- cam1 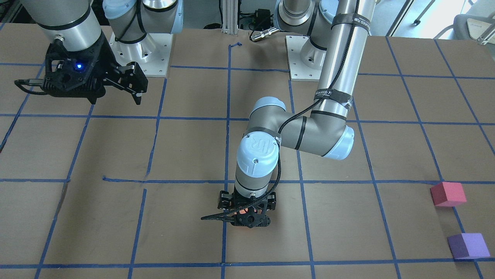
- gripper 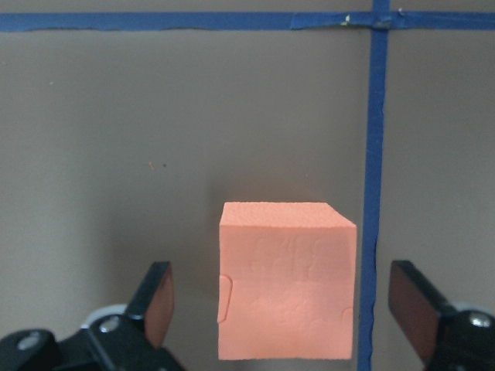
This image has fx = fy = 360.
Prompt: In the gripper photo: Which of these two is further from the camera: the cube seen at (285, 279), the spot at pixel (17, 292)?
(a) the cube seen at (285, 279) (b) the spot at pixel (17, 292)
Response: b

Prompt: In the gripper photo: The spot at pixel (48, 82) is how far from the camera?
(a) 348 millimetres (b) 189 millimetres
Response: b

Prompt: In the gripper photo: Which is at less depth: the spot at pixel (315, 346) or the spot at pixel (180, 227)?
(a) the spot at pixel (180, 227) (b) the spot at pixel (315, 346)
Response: b

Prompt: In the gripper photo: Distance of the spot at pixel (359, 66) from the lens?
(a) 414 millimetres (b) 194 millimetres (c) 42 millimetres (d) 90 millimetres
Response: b

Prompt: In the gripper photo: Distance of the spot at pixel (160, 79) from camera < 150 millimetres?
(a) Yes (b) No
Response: b

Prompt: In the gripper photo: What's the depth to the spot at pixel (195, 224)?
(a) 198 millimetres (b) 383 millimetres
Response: a

